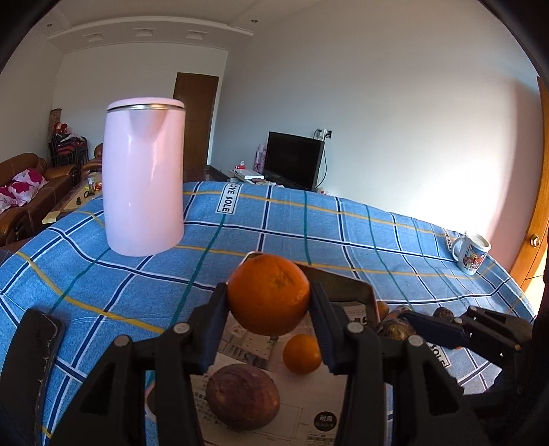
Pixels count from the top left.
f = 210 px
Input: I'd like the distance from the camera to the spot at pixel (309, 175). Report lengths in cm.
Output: 165.3 centimetres, roughly.
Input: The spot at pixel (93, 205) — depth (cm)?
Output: Around 29.6 centimetres.
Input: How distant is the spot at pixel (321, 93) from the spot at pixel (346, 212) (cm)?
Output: Approximately 171.5 centimetres.
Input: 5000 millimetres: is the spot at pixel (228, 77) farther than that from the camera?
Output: No.
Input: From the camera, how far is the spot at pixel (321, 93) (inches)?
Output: Estimated at 61.8 inches.
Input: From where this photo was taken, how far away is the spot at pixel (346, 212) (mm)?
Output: The camera is 436 millimetres from the spot at pixel (346, 212).
